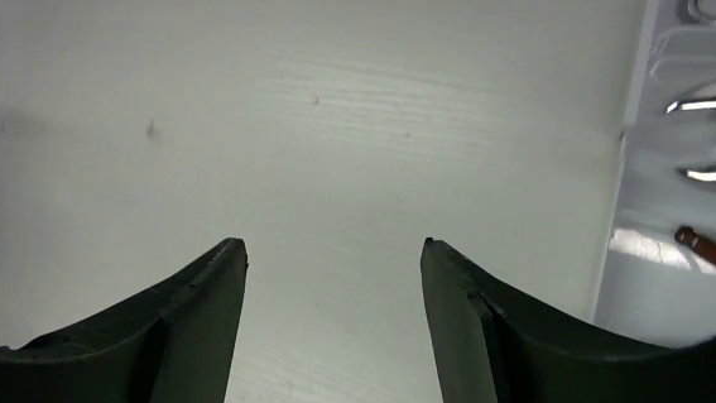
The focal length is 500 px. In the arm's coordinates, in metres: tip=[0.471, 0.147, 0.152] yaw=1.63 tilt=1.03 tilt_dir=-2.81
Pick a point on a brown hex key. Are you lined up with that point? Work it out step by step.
Brown hex key: pixel (709, 245)
Going straight down, the gripper lands at: (441, 244)
Gap right in the image ≈ 0.123 m
Gap up in the image ≈ -0.001 m
Image right, in the arm's axes = (cos(yaw), sin(yaw)) = (cos(1.63), sin(1.63)) = (-0.059, 0.998)
Image up, in the arm's axes = (-sin(yaw), cos(yaw)) = (-0.998, -0.059)
Move = gap right * image right + gap up * image up = 0.123 * (-0.059, 0.998) + (-0.001) * (-0.998, -0.059) = (-0.006, 0.123) m
Goal = tip + move = (0.471, 0.147) + (-0.006, 0.123) = (0.465, 0.270) m
Length of the move = sqrt((-0.006)^2 + 0.123^2) = 0.123 m
Lined up (within 0.02 m)? 0.123 >= 0.02, so no
